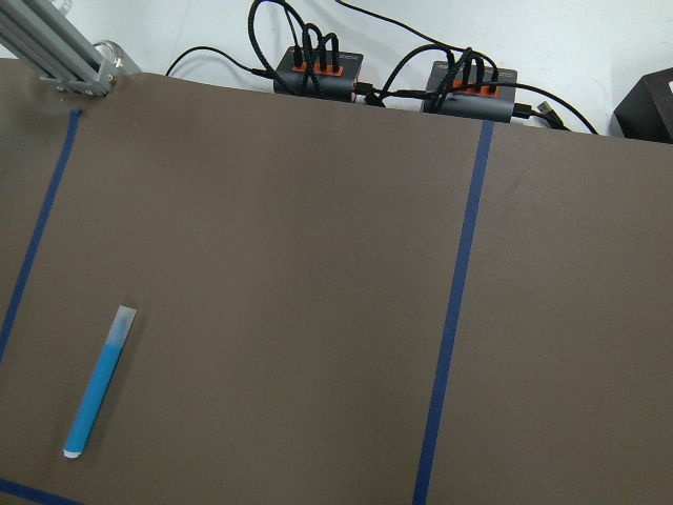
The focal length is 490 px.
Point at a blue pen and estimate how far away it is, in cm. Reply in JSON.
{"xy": [97, 388], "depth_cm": 42.0}
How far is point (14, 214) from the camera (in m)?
0.481
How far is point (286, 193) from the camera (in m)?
0.449
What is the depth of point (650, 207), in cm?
40.4
